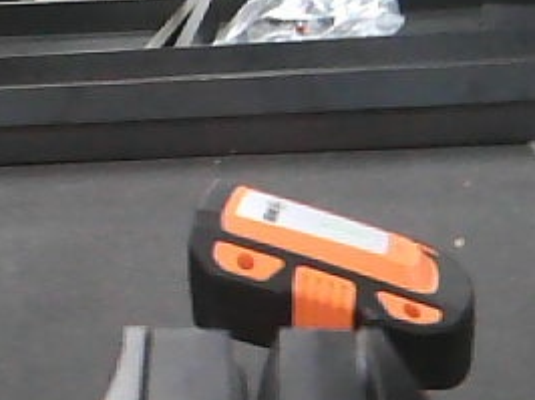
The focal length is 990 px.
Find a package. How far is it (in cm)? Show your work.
Pixel: (300, 9)
Endpoints: (240, 11), (397, 3)
Apparent size = √((397 − 240)² + (11 − 3)²) = 157 px
Actual size ≈ 27.7 cm
Depth = focal length × actual size / apparent size = 990 × 27.7 / 157 = 174.7 cm
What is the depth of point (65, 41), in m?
1.833
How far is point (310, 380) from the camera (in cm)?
10.1
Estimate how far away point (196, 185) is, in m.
0.887
